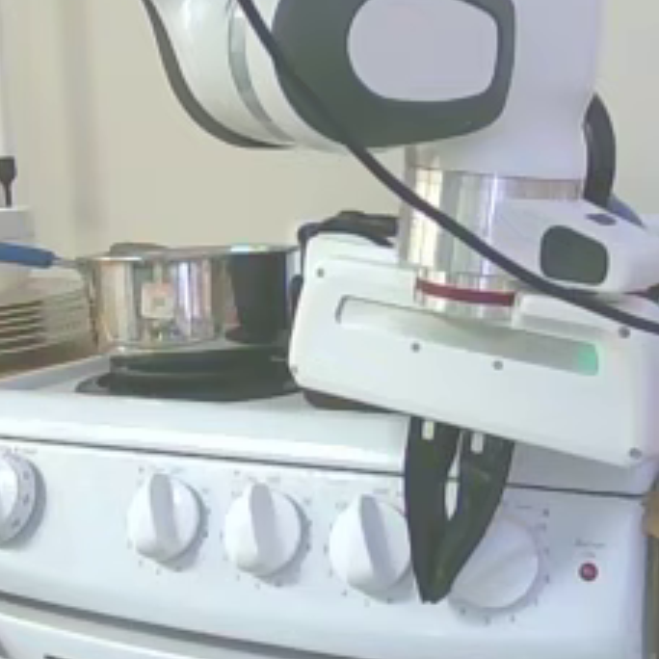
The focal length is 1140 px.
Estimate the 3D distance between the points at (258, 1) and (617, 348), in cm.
21.7
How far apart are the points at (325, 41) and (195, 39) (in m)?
0.11
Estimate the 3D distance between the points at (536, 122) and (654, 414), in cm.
14.0
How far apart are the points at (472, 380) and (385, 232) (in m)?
0.09
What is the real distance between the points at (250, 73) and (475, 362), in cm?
17.6
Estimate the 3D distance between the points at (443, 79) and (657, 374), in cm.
16.1
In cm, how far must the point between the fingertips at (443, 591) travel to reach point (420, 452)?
7.5
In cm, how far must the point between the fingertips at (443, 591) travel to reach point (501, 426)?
10.4
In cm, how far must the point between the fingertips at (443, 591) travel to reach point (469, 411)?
10.4
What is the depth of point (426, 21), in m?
0.46
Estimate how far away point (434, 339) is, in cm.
56.2
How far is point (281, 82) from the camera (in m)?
0.47
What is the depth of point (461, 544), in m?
0.57
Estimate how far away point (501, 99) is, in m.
0.49
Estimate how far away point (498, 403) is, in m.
0.55
